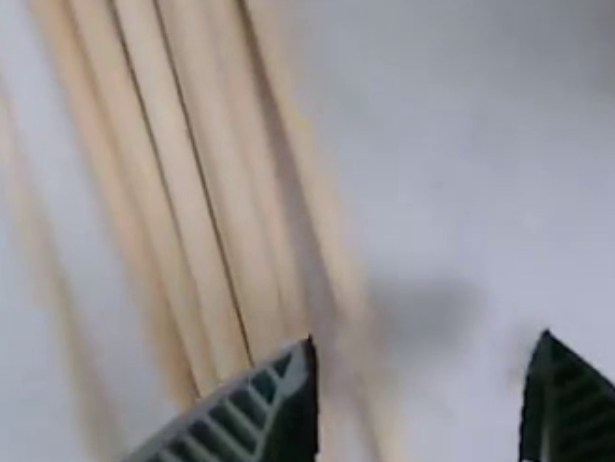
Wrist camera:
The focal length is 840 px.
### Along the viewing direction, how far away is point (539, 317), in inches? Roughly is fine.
It's roughly 6 in from the lens.

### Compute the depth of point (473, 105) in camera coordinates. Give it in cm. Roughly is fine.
Looks like 13 cm.

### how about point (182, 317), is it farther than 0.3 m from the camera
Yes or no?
no

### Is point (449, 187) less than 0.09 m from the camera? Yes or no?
no

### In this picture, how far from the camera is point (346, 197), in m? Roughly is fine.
The depth is 0.14 m.

